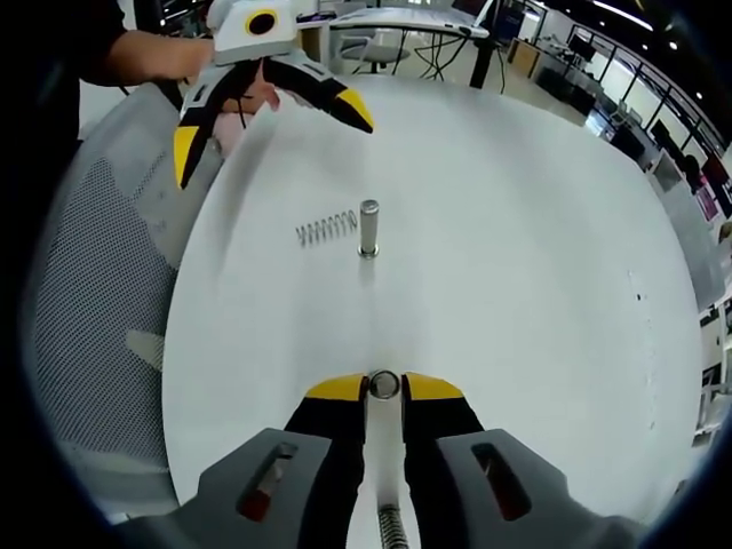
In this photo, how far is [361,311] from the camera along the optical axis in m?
0.179

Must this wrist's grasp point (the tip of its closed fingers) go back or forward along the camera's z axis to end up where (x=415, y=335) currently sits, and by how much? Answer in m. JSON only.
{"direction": "forward", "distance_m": 0.048}

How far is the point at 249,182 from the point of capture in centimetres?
23.3

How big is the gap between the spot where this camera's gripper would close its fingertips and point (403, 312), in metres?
0.065

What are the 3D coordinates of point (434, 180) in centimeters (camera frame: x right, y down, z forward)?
(6.2, -9.8, 24.4)

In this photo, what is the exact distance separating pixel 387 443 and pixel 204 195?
0.321 meters

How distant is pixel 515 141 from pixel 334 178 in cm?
29.8

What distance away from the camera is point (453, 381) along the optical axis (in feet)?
0.521

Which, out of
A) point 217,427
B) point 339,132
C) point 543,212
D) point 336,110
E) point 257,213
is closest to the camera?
point 217,427

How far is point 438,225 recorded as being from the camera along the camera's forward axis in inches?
8.52

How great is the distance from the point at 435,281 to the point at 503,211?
0.123 m

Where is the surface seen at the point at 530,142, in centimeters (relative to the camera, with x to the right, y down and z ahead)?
(26.4, -22.0, 31.1)

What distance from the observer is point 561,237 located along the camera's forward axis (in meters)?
0.224

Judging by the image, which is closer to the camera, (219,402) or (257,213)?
(219,402)

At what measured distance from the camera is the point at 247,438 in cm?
13.0

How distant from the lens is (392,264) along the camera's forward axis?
0.197m

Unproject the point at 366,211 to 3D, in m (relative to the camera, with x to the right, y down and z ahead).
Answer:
(-0.006, -0.037, 0.149)

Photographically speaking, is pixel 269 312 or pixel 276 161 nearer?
pixel 269 312

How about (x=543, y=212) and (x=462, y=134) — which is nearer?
(x=543, y=212)

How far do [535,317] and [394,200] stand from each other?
0.173m

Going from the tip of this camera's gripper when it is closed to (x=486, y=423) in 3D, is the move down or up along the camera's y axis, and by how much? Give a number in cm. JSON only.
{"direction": "down", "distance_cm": 5.5}

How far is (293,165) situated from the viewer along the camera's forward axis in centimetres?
24.6

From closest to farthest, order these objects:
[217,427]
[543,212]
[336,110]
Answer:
[217,427]
[336,110]
[543,212]

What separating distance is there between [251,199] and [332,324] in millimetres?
158

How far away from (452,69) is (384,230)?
3.110 metres

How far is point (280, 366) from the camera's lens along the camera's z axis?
0.517ft

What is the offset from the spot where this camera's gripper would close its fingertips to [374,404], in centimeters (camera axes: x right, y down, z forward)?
(-0.5, 3.1, 2.5)
